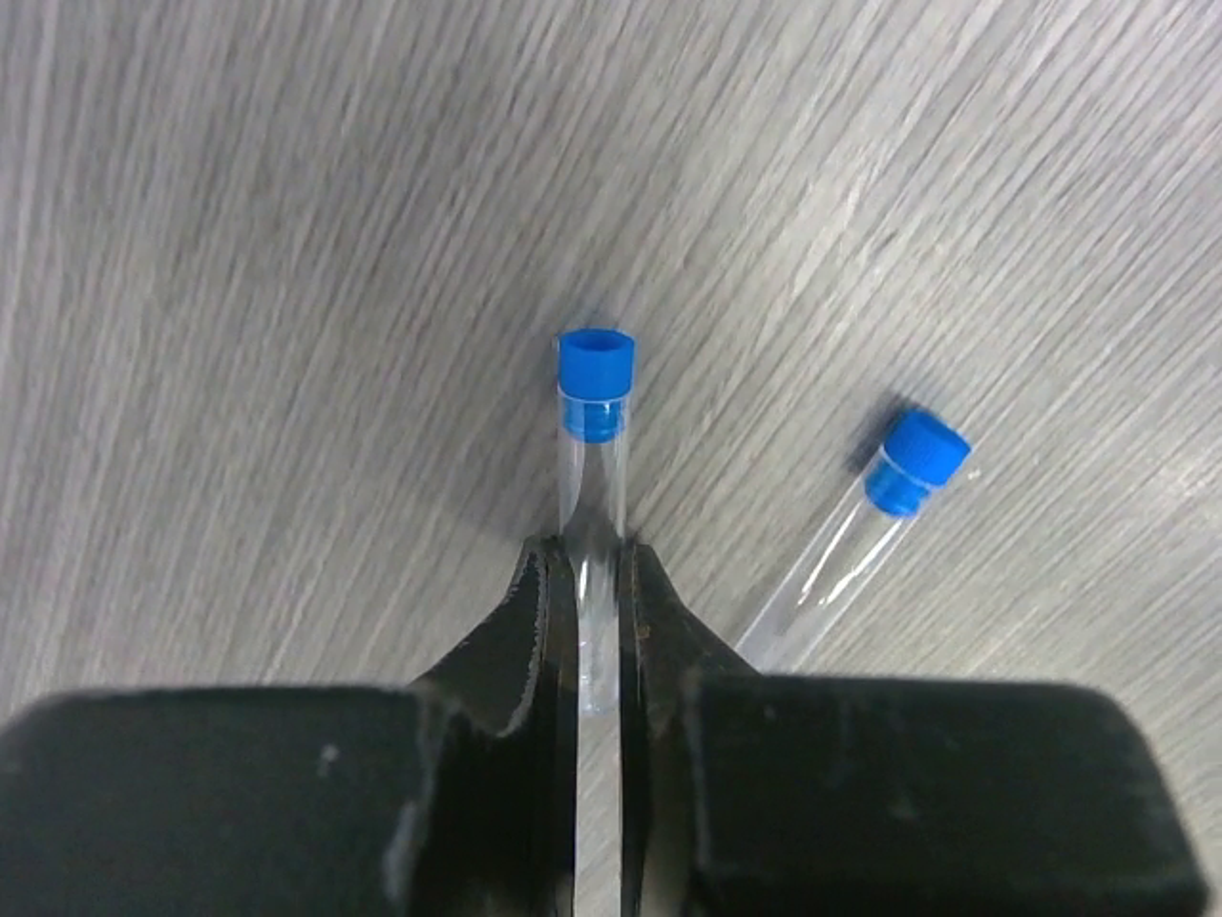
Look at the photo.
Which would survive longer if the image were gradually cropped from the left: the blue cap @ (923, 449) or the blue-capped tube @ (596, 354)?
the blue cap
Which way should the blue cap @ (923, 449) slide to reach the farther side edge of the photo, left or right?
left
